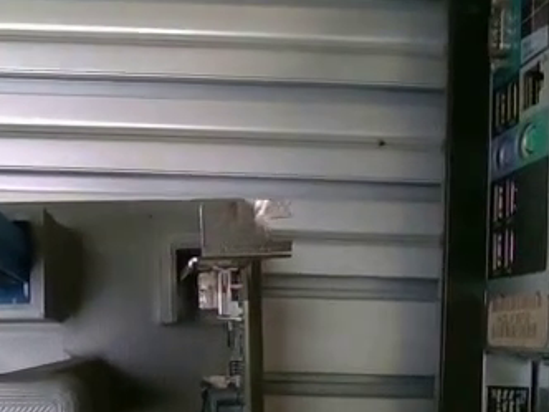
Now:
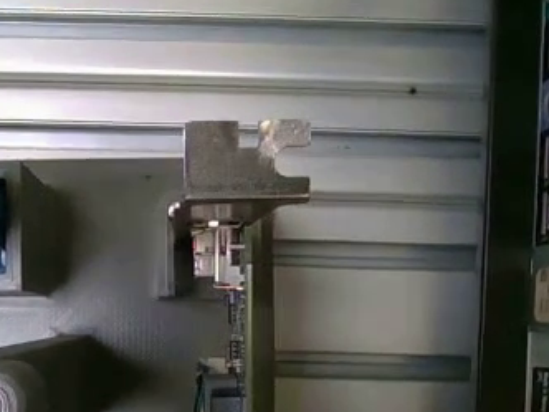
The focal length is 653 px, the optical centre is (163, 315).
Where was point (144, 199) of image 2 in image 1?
[148, 237]
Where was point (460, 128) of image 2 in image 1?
[423, 175]
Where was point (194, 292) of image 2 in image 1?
[195, 319]
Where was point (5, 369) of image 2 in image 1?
[63, 380]
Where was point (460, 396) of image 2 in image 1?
[425, 411]
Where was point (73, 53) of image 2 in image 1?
[84, 109]
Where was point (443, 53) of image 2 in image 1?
[408, 111]
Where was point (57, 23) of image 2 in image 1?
[69, 83]
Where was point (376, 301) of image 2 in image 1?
[351, 328]
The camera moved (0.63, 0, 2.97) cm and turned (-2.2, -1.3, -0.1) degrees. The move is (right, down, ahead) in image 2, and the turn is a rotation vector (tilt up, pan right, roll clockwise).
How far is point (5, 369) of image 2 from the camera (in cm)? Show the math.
In image 1: (63, 380)
Lens distortion: small
With the camera's turn undone = (63, 380) rotated by (2.2, 1.3, 0.1) degrees = (78, 354)
Disparity in x = 78 - 5 = 73 px
Pixels from centre = 78 - 163 = -85 px
Depth = (focal length * move right - pixels from centre * move ahead) / disparity = (653 * 0.63 - (-85) * 2.97) / 73 = (411.39 - (-252.45)) / 73 = 663.84 / 73 = 9.1 cm
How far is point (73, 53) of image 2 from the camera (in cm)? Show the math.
In image 1: (84, 109)
Lens distortion: small
With the camera's turn undone = (84, 109) rotated by (2.2, 1.3, 0.1) degrees = (98, 82)
Disparity in y = 82 - 53 = 29 px
Pixels from centre = 82 - 315 = -233 px
Depth = (focal length * move down - pixels from centre * move ahead) / disparity = (653 * 0 - (-233) * 2.97) / 29 = (0 - (-692.01)) / 29 = 692.01 / 29 = 23.9 cm
